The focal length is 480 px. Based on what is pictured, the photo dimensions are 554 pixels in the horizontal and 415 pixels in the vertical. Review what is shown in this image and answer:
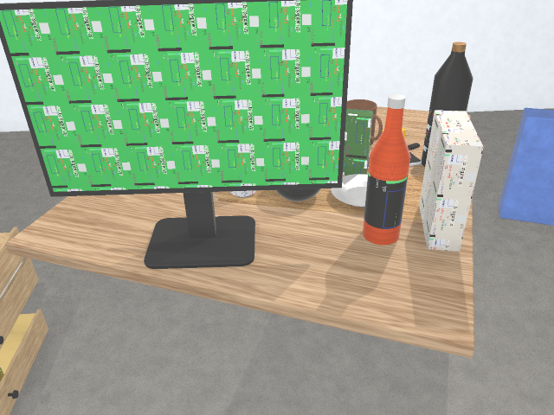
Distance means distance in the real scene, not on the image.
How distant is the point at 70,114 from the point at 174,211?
34.4cm

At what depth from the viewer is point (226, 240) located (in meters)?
1.00

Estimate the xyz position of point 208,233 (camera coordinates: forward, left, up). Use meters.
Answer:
(1.004, 0.144, -0.053)

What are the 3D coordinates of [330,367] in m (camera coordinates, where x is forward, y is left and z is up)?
(1.722, -0.190, -0.573)

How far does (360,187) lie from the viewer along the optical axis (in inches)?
46.48

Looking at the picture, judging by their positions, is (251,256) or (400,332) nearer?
(400,332)

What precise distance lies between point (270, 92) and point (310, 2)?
0.519ft

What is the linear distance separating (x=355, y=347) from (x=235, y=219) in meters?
0.96

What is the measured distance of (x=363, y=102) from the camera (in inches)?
55.01

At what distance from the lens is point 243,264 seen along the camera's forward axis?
0.94 m

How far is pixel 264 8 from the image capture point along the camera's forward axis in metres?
0.76

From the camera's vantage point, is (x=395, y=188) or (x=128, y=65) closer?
(x=128, y=65)

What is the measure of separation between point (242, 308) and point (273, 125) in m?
1.25

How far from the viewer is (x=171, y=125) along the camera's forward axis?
0.86 metres

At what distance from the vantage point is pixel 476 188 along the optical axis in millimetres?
2762

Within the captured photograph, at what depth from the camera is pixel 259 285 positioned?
0.89m

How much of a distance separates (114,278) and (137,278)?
4.288 ft

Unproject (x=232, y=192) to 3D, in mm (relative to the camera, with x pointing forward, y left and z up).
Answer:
(1159, 108, 37)

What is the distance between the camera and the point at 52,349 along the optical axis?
5.947 feet

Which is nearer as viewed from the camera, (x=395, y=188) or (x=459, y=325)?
(x=459, y=325)

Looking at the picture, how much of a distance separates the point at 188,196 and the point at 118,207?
267mm
